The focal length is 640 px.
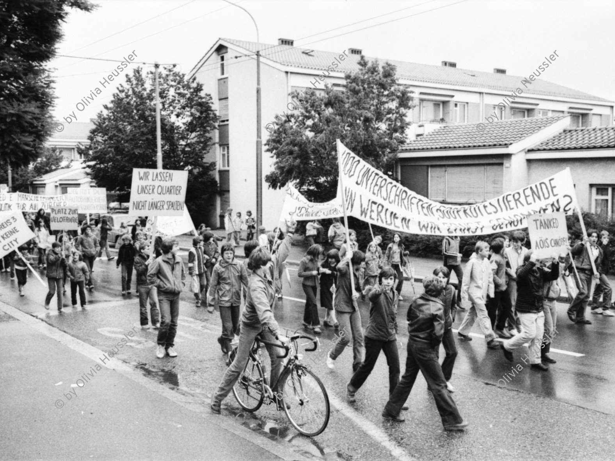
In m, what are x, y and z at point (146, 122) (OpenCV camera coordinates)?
(-8.56, -5.78, 34.34)

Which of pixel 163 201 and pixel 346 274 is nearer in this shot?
pixel 346 274

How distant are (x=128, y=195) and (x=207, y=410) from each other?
1268 inches

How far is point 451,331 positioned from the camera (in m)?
7.73

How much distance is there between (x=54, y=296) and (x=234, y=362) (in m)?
9.56

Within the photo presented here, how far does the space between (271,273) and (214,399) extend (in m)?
4.04

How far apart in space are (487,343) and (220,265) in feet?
13.7

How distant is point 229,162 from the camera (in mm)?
36562

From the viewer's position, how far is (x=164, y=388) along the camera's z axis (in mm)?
7824

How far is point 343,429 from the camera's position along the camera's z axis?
21.0 feet

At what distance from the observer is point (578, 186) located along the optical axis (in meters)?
21.9

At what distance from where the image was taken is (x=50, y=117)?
38.9 ft

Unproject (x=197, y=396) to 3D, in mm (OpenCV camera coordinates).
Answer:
(-1284, 1945, 7527)

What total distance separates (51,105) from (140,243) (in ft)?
9.98

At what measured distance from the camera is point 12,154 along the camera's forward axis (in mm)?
11187

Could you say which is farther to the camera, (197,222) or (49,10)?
(197,222)

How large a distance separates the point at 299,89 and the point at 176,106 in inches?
303

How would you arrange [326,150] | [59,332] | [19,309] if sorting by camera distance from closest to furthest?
[59,332]
[19,309]
[326,150]

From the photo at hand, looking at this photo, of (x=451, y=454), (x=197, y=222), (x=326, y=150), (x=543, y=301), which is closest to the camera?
(x=451, y=454)

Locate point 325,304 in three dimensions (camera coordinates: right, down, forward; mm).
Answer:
(316, 1307, 11445)

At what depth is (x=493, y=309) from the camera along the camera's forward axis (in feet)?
34.9

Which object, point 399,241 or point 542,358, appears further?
point 399,241

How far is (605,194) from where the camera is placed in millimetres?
21562
